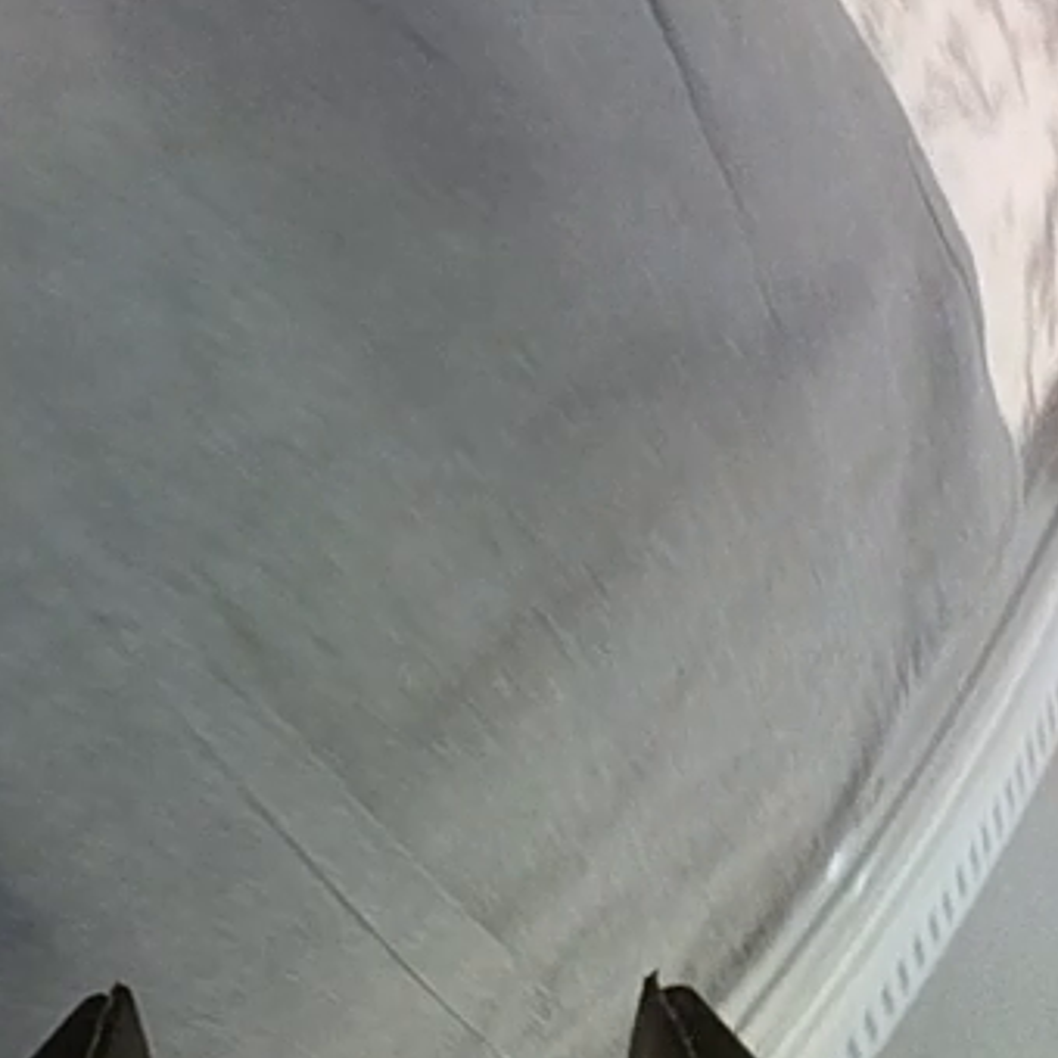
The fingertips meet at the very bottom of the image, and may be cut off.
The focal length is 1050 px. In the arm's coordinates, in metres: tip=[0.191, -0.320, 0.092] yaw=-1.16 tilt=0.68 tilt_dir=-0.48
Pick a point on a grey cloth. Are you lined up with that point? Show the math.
Grey cloth: pixel (178, 384)
Spot straight below the gripper: (132, 825)
Offset right in the picture: about 0.010 m
Offset up in the picture: about 0.070 m
Picture right, in the arm's axes = (cos(yaw), sin(yaw)) = (cos(-1.16), sin(-1.16)) = (0.399, -0.917)
Picture up, in the arm's axes = (-sin(yaw), cos(yaw)) = (0.917, 0.399)
Move = offset right * picture right + offset up * picture up = 0.010 * (0.399, -0.917) + 0.070 * (0.917, 0.399) = (0.068, 0.019) m
Target = tip + move = (0.191, -0.320) + (0.068, 0.019) = (0.259, -0.301) m
Length of the move = sqrt(0.068^2 + 0.019^2) = 0.071 m
Lined up (within 0.02 m)? 0.071 >= 0.02, so no
